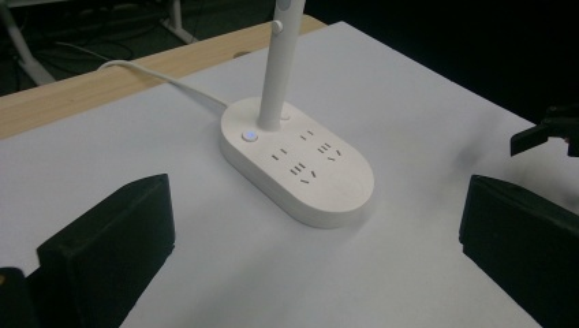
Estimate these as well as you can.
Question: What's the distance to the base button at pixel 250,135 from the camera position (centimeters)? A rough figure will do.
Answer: 30 cm from the camera.

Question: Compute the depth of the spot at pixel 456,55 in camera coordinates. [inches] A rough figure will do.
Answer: It's roughly 27 in from the lens.

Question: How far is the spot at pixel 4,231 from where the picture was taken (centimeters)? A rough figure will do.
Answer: About 23 cm.

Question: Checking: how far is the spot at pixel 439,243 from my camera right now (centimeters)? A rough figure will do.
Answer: Close to 30 cm.

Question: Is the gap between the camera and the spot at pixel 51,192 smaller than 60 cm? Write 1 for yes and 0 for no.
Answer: 1

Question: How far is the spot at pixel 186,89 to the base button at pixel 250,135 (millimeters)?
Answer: approx 140 mm

